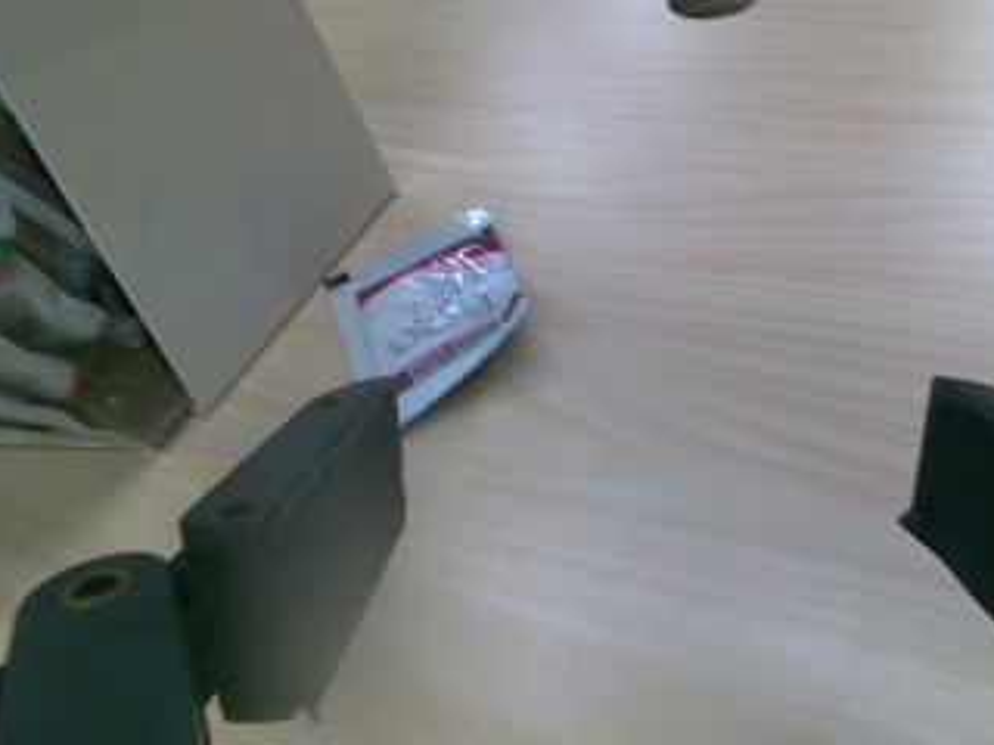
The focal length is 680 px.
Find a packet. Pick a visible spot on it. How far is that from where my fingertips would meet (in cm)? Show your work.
Where the fingertips would meet: at (651, 411), depth ≈ 11.2 cm
Packet: at (433, 305), depth ≈ 23.8 cm
Ahead = object depth - fingertip depth = 23.8 - 11.2 = 12.6 cm
Right of the fingertips ≈ -6.7 cm
Down from the fingertips ≈ -3.0 cm
Distance = sqrt(ahead^2 + right^2 + down^2) = sqrt(12.6^2 + (-6.7)^2 + (-3.0)^2) = 14.6 cm
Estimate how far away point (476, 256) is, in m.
0.253
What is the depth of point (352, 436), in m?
0.084
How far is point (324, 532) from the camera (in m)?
0.076
